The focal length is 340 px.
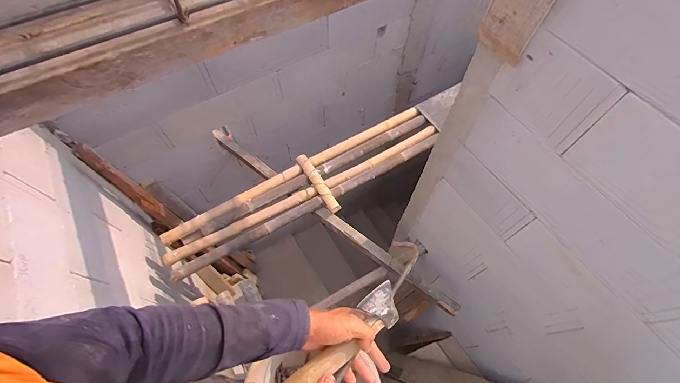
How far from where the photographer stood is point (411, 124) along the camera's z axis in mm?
1922

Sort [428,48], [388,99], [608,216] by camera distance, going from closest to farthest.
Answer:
[608,216] < [428,48] < [388,99]

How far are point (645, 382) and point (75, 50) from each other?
146.3 centimetres

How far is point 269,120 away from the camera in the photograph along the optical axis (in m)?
2.023

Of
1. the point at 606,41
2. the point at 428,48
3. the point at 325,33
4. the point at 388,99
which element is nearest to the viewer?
the point at 606,41

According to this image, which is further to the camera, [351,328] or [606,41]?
[606,41]

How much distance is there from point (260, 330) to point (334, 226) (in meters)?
1.252

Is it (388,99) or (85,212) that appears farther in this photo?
(388,99)

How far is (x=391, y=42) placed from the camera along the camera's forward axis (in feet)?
6.622

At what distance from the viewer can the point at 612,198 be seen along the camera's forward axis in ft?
2.537

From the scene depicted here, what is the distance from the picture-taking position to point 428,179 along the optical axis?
129.4 centimetres

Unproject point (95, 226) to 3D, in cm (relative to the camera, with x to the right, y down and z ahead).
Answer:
(-102.2, 14.6, 142.8)

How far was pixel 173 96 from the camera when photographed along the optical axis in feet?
4.805

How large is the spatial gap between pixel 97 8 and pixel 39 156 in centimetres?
108.8

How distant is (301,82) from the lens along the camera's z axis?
1902 mm

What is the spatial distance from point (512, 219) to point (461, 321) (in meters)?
0.924

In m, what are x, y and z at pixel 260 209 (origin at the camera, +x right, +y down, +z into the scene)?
(-0.385, 0.085, 1.663)

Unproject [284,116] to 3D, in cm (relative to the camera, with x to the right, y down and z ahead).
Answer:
(-33.3, -45.3, 205.4)

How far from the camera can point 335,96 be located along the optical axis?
84.67 inches

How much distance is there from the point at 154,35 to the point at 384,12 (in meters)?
1.712

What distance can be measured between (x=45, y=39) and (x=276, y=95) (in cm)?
160.6

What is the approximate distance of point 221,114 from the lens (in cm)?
176.7
